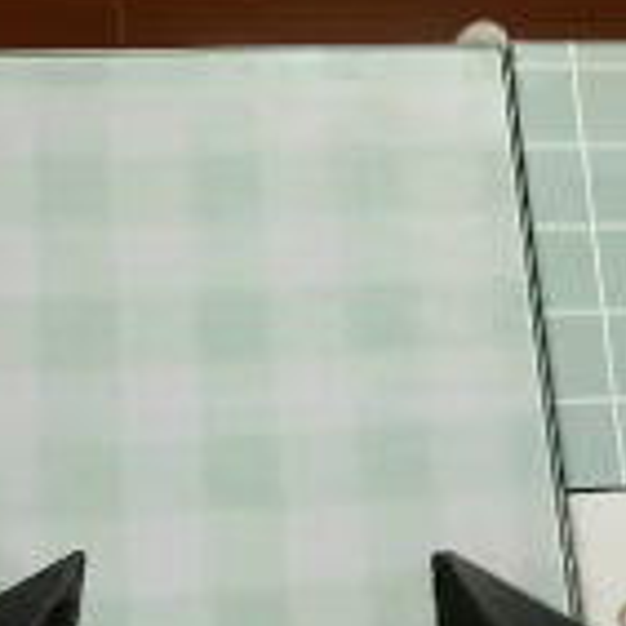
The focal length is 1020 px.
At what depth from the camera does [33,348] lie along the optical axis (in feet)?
1.684

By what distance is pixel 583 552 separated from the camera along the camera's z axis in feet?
1.762

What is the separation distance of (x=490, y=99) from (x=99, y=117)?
0.720 ft

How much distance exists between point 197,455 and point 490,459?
15.3 cm

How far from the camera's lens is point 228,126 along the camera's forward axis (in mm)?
563

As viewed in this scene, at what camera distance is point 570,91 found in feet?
1.995

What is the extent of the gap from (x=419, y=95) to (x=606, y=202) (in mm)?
122

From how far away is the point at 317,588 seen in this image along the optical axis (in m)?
0.502

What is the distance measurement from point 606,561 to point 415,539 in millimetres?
105

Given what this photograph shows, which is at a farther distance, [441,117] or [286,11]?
[286,11]

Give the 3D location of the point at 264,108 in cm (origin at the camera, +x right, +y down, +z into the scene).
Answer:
(-2.7, -11.2, 57.0)

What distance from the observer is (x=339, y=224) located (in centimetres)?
55.7

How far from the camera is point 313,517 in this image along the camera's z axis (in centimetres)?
51.1

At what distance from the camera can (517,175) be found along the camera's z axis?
0.588 meters

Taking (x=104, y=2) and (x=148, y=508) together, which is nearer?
(x=148, y=508)

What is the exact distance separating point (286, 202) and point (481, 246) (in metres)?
0.109

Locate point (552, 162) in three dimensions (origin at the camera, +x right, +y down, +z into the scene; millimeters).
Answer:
(135, -85, 595)

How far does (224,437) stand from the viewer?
0.516 meters

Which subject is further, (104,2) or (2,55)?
(104,2)

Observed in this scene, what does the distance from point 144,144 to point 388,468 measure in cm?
21.7

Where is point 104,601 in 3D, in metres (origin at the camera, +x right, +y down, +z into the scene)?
(-0.102, 0.141, 0.485)
